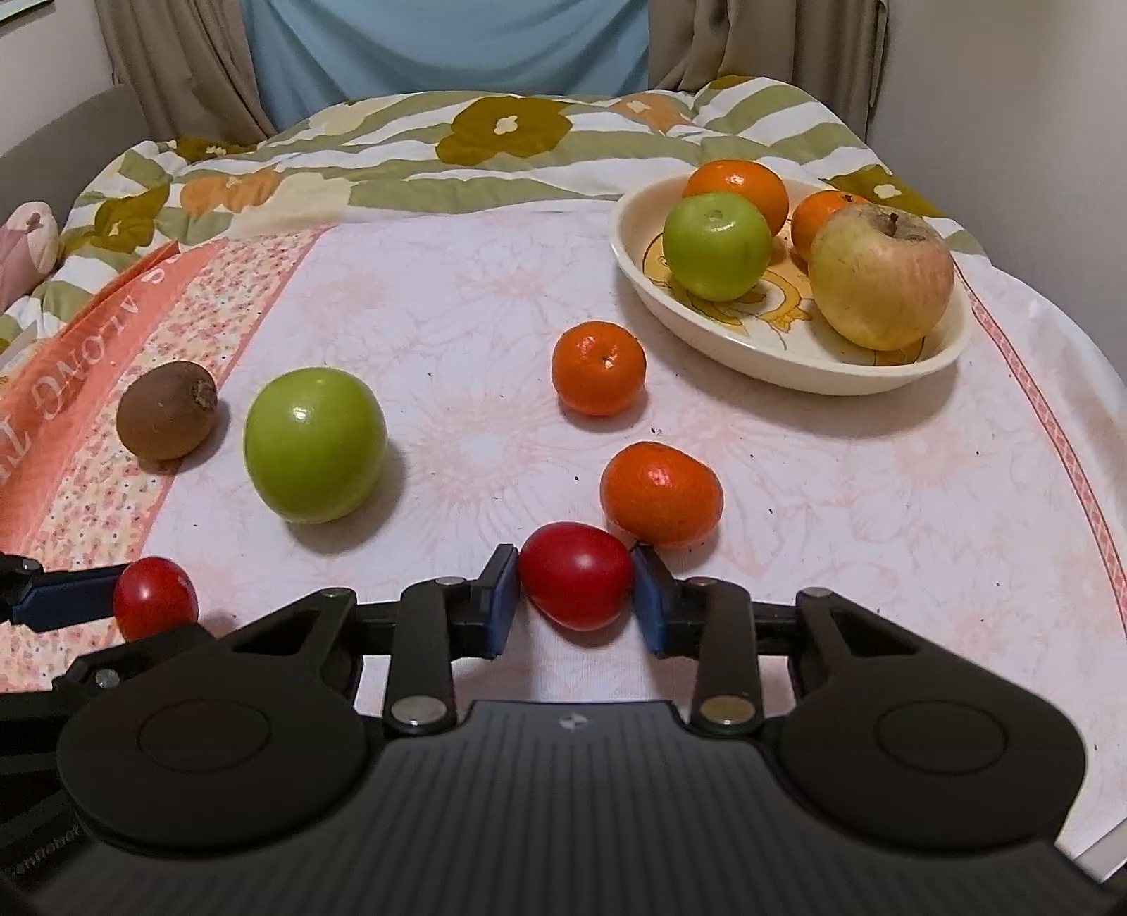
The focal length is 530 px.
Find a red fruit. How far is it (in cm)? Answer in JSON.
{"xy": [577, 573], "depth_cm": 12.8}
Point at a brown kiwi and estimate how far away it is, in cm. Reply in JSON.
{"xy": [166, 415], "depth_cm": 18.4}
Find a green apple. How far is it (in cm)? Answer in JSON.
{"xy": [315, 440], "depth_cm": 15.6}
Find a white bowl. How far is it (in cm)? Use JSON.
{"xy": [745, 342], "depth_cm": 18.7}
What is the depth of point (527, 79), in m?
1.224
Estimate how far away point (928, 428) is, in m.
0.204
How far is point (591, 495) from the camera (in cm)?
18.9
